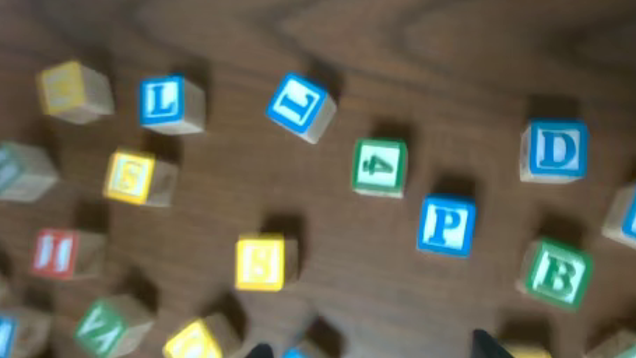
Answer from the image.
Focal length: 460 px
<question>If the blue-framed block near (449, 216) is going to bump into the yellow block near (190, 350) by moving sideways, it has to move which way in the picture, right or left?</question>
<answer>left</answer>
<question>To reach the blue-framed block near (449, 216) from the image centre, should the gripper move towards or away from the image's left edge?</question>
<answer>away from</answer>
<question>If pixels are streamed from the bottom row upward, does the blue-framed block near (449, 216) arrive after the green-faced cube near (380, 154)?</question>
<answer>no</answer>
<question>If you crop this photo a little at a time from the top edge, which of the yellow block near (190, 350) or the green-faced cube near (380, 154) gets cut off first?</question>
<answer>the green-faced cube</answer>
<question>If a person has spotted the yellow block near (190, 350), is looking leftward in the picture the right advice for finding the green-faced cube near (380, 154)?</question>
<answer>no</answer>
